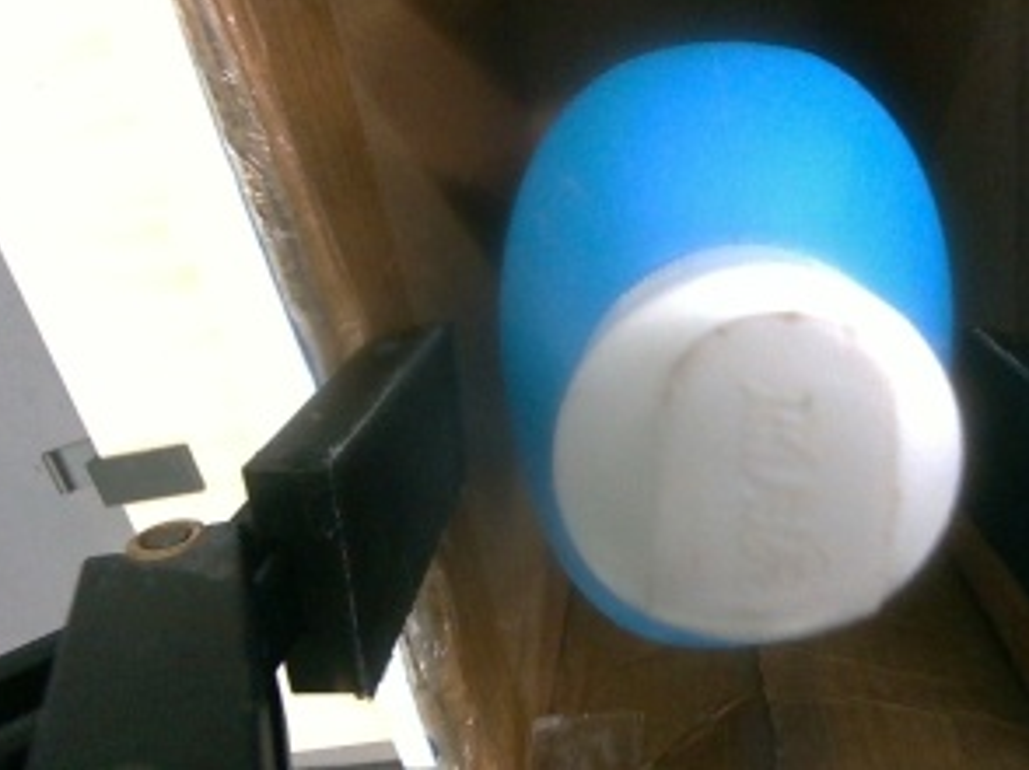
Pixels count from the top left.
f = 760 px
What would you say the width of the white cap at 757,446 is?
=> 2.9 cm.
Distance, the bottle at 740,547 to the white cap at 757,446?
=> 0.8 cm.
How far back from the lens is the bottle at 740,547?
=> 5.4 cm.
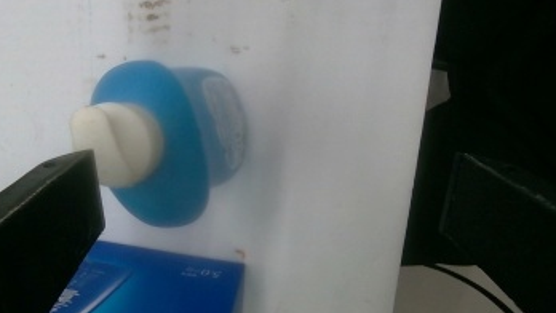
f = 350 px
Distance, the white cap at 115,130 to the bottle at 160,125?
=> 2.3 cm.
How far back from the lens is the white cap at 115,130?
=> 12.5 cm.
